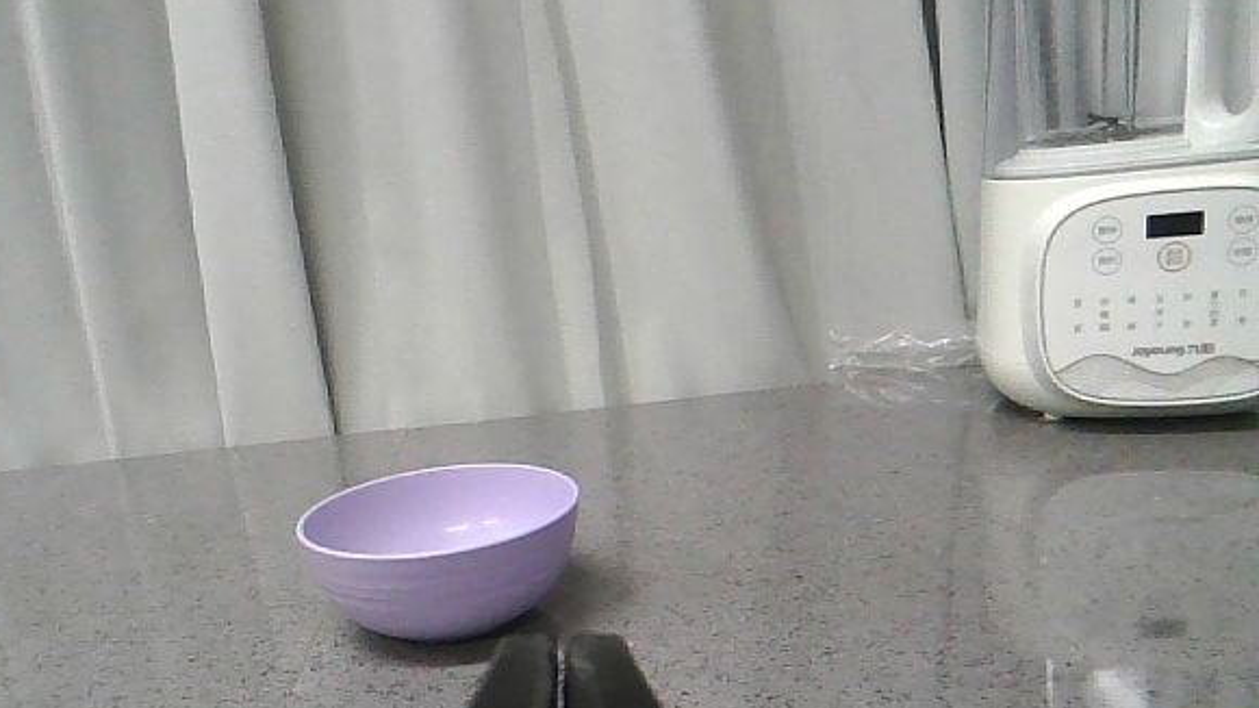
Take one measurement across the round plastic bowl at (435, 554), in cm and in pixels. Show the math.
Real size ≈ 11.4 cm
Opposite edges: (316, 575), (571, 532)
Apparent size = √((571 - 316)² + (575 - 532)²) = 259 px
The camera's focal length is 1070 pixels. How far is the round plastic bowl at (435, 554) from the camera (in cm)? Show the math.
Distance = focal length · real size / apparent size = 1070 · 11.4 / 259 = 47.1 cm
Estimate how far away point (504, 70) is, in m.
0.890
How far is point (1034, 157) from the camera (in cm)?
73.8
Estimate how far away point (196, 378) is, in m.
0.933
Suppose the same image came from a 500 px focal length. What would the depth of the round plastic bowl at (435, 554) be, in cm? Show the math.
Distance = focal length · real size / apparent size = 500 · 11.4 / 259 = 22.0 cm
